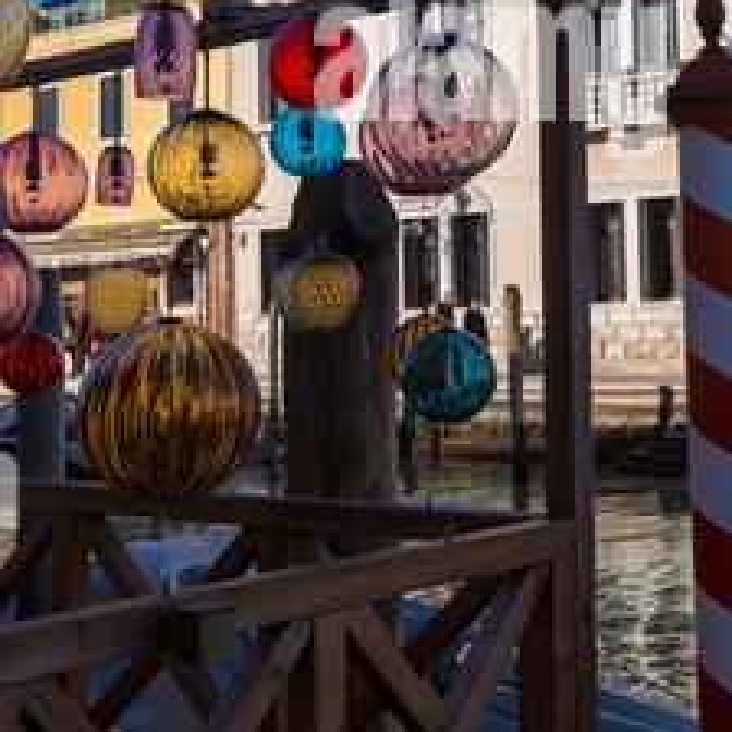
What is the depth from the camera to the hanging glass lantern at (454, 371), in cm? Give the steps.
Edge pixels: (449, 327), (449, 425)
True size across the line of sight ~ 22.4 cm
Apparent size = 425 - 327 = 98 px
Focal length ~ 1830 px
Distance = focal length * true size / apparent size = 1830 * 22.4 / 98 = 418.3 cm
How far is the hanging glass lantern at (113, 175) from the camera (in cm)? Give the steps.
Edge pixels: (117, 143), (113, 207)
True size across the line of sight ~ 21.7 cm
Apparent size = sqrt((117 - 113)**2 + (207 - 143)**2) = 64 px
Distance = focal length * true size / apparent size = 1830 * 21.7 / 64 = 620.5 cm
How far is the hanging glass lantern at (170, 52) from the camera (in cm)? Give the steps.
Edge pixels: (168, 2), (164, 101)
True size across the line of sight ~ 23.6 cm
Apparent size = sqrt((168 - 164)**2 + (101 - 2)**2) = 99 px
Distance = focal length * true size / apparent size = 1830 * 23.6 / 99 = 436.2 cm
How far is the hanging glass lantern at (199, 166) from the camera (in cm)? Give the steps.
Edge pixels: (147, 166), (265, 166)
True size across the line of sight ~ 27.8 cm
Apparent size = 265 - 147 = 118 px
Distance = focal length * true size / apparent size = 1830 * 27.8 / 118 = 431.1 cm
